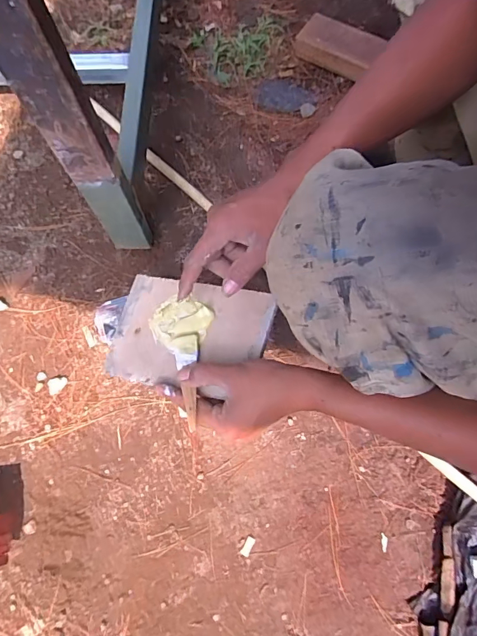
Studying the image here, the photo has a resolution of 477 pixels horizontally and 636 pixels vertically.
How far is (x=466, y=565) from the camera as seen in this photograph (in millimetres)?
560

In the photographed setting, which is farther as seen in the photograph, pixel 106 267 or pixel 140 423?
pixel 106 267

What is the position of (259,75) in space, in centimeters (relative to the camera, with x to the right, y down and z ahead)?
(3.9, -45.4, 81.7)

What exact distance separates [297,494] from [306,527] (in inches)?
1.78

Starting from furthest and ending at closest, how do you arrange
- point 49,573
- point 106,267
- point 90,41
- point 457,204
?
point 90,41 > point 106,267 > point 49,573 > point 457,204

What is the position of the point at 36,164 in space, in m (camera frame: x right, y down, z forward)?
(-0.365, -0.277, 0.786)

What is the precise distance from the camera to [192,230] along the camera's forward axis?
0.744 m

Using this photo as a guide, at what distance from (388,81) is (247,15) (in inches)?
24.08

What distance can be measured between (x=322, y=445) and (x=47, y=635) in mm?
448

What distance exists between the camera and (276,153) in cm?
77.8

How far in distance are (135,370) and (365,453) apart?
0.373 m

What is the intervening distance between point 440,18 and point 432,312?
0.909 feet

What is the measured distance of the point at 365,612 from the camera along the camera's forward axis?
583 mm

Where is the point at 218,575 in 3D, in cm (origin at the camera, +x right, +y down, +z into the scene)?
(-2.8, 35.6, 60.2)

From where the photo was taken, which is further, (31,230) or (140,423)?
(31,230)

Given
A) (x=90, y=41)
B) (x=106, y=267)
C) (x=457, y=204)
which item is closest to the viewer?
(x=457, y=204)

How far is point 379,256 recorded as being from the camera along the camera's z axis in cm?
27.7

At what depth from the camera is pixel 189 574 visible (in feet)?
1.976

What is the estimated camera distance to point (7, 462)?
637 mm

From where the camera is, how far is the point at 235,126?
0.793 metres

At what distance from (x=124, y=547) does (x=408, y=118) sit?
636 mm

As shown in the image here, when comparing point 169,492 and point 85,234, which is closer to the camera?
point 169,492

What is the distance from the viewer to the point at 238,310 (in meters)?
0.507
